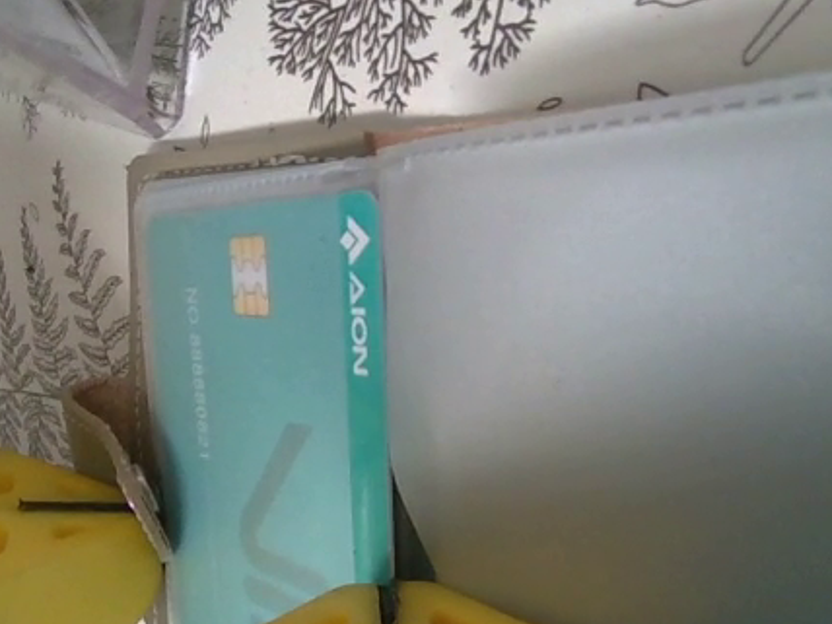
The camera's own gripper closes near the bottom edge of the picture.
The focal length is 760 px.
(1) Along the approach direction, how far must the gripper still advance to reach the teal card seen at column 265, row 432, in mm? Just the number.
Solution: 21
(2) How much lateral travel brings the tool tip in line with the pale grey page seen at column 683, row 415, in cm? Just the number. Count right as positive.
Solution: 3
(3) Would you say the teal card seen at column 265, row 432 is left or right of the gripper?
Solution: left
